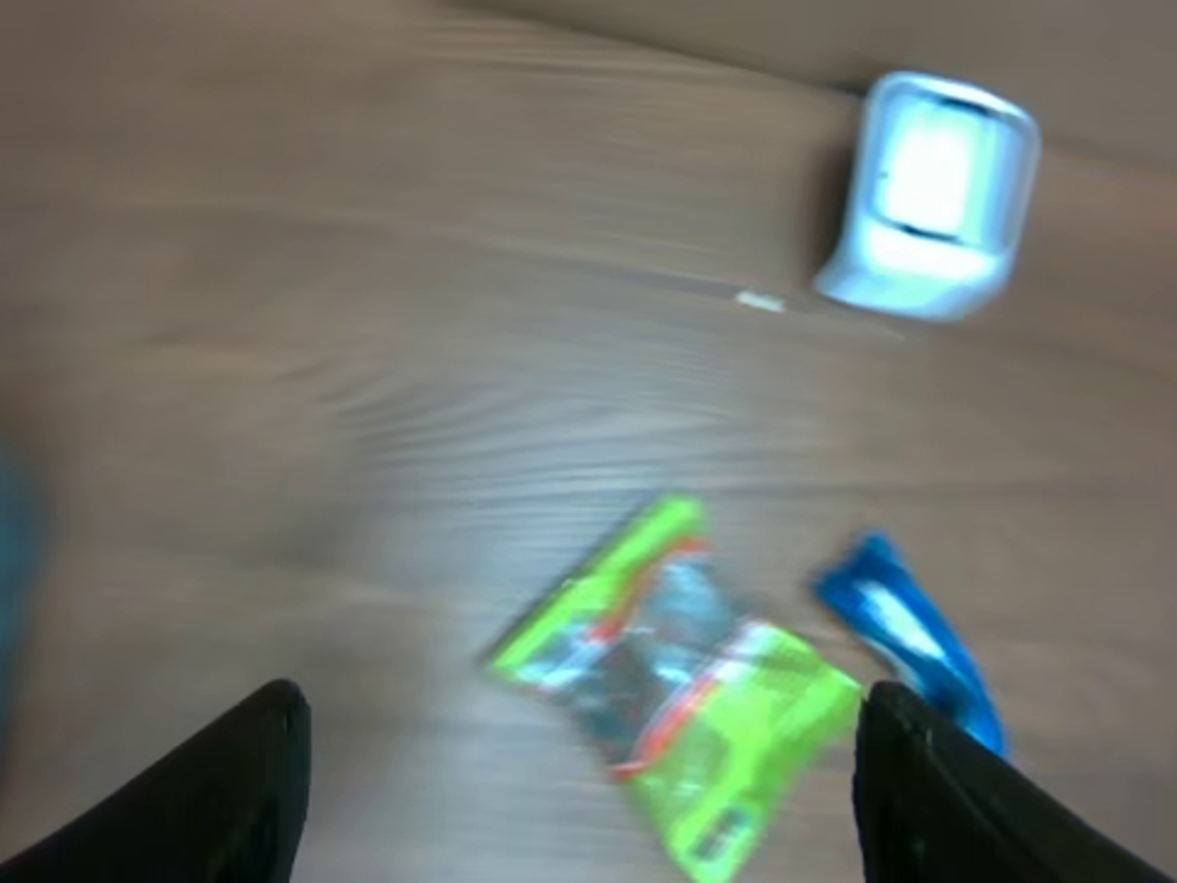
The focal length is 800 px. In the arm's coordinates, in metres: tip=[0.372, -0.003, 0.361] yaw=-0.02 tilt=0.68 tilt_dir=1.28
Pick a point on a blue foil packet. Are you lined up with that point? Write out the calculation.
Blue foil packet: at (869, 587)
Where the gripper would land if lowered straight down: (434, 625)
Error right in the picture ~ 0.254 m
Error up in the picture ~ 0.024 m
Picture right, in the arm's axes = (cos(yaw), sin(yaw)) = (cos(-0.02), sin(-0.02)) = (1.000, -0.020)
Picture up, in the arm's axes = (-sin(yaw), cos(yaw)) = (0.020, 1.000)
Move = error right * picture right + error up * picture up = 0.254 * (1.000, -0.020) + 0.024 * (0.020, 1.000) = (0.254, 0.019) m
Goal = tip + move = (0.372, -0.003) + (0.254, 0.019) = (0.626, 0.016) m
Length of the move = sqrt(0.254**2 + 0.019**2) = 0.255 m
Lined up (within 0.02 m)? 0.255 >= 0.02, so no
